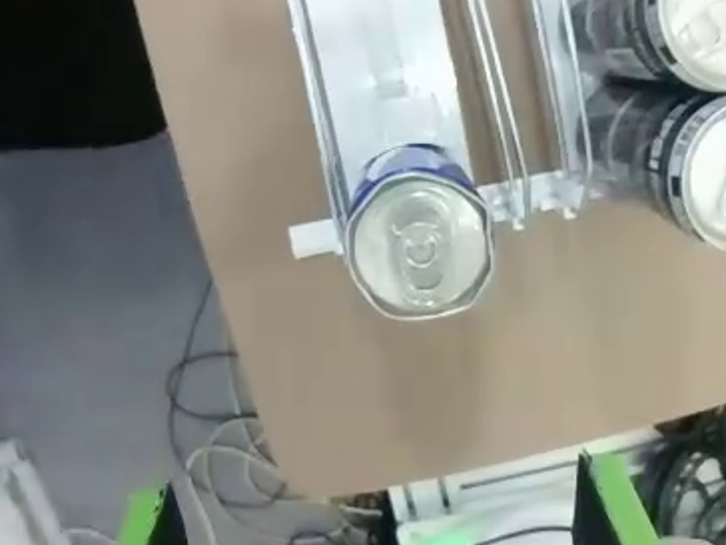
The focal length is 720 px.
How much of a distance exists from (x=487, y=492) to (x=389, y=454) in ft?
0.632

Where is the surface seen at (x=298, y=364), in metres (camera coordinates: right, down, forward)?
(-0.037, 0.052, 0.407)

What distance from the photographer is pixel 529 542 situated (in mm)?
551

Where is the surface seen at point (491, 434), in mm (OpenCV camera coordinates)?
(77, 96, 419)

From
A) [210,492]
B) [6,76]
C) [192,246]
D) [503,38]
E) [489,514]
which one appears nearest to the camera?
[503,38]

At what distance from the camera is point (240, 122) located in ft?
1.213

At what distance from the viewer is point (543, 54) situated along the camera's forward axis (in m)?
0.355

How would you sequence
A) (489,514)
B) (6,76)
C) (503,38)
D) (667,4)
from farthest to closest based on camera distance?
(6,76) → (489,514) → (503,38) → (667,4)

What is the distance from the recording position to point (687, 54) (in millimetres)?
217

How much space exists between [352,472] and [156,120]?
1.996 ft

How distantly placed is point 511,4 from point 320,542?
1367 millimetres

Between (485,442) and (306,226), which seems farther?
(485,442)

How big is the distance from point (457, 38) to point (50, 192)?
116.6 centimetres

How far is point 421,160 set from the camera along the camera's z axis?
25.3 centimetres

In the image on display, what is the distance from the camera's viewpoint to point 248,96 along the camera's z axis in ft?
1.201

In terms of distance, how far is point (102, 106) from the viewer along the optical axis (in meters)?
0.869

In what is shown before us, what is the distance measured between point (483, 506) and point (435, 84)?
37.6 cm

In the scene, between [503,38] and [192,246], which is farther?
[192,246]

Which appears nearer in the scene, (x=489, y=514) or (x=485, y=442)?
(x=485, y=442)

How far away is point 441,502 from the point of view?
586 millimetres

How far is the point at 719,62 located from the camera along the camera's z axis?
0.217m

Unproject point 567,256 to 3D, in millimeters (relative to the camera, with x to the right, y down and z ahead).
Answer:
(113, -9, 387)

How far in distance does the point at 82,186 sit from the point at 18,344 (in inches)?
14.93
